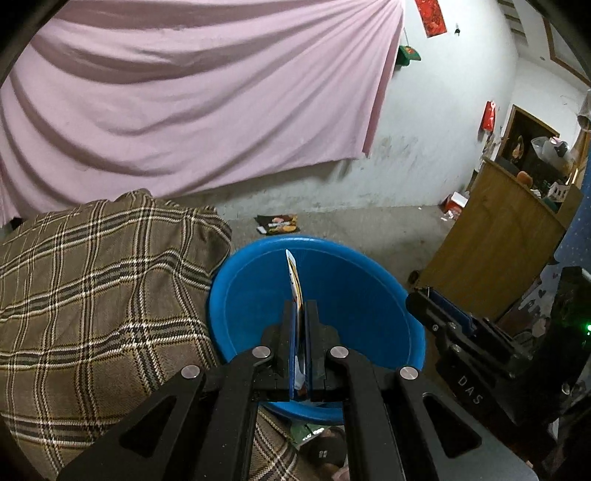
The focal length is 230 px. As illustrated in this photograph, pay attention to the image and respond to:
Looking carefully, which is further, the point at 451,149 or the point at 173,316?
the point at 451,149

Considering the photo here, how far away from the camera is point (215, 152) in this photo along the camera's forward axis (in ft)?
2.489

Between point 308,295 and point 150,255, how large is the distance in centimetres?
28.0

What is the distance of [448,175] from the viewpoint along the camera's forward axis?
1935 mm

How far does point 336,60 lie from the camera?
70.9 centimetres

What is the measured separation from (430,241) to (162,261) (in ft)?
5.641

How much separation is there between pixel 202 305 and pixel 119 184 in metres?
0.726

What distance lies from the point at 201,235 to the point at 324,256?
201mm

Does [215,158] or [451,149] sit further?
[451,149]

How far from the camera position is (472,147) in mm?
1862

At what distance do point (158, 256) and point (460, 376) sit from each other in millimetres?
242

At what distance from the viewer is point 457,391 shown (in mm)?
81

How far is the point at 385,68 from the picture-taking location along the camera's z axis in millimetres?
790

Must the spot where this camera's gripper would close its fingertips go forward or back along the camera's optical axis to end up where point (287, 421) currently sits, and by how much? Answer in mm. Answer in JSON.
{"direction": "forward", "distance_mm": 34}

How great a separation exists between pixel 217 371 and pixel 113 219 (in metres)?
0.212

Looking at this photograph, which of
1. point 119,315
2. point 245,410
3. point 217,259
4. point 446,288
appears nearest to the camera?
point 245,410

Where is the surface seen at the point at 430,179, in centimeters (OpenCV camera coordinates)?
(126.0, -65.8, 179.3)

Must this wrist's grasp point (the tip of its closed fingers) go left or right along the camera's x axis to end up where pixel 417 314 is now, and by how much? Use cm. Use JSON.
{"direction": "right", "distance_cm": 9.4}

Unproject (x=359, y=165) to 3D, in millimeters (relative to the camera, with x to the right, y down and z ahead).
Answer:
(385, -507, 1281)

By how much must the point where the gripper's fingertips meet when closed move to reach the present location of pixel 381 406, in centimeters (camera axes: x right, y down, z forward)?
(2.4, 0.9, -8.2)

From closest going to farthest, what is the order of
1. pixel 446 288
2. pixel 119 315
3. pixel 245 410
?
pixel 245 410 < pixel 119 315 < pixel 446 288

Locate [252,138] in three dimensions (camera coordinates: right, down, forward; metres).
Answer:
(-0.169, -0.429, 0.792)

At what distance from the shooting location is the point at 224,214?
1068mm

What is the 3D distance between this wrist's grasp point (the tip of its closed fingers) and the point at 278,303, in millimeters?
279

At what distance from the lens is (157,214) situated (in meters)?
0.206

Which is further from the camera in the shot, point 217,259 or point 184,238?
point 217,259

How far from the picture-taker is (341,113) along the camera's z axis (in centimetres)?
90.0
